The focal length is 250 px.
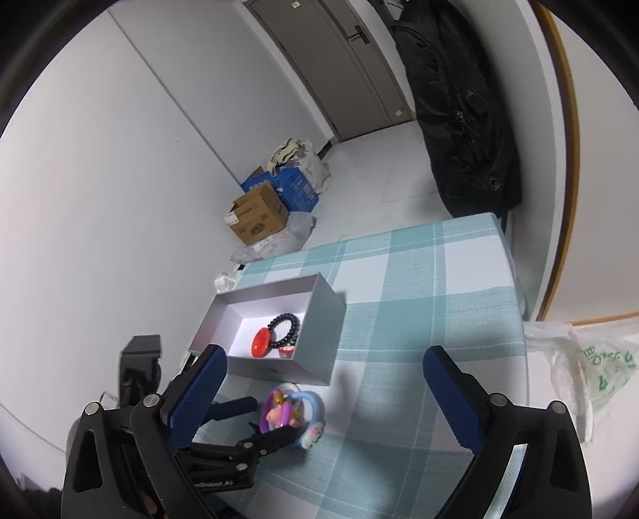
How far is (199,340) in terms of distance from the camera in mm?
295

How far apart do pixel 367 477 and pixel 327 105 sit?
2698mm

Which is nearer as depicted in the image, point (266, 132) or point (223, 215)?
point (223, 215)

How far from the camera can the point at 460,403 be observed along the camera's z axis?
0.068 m

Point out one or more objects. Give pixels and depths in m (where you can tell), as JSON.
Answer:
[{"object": "plastic bag", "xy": [591, 367]}, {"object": "box", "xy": [280, 367], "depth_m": 0.213}, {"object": "black bag", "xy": [463, 119], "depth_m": 0.260}]

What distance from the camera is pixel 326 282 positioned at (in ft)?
0.834

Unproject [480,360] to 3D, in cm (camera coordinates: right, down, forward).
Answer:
(12.8, 6.9, 16.6)

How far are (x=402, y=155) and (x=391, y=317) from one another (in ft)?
5.170

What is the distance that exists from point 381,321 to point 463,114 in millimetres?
315

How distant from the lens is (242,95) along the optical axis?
1.370 metres

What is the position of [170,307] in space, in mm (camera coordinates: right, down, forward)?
(-732, 144, 988)

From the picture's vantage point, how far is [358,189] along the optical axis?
56.43 inches

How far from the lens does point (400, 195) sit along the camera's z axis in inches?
46.27

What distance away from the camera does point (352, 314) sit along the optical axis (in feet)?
0.903

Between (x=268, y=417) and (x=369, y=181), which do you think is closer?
(x=268, y=417)

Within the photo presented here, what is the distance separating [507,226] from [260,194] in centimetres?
102.8

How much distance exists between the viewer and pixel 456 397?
0.072m

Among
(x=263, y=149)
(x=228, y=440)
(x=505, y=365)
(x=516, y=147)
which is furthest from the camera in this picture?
(x=263, y=149)
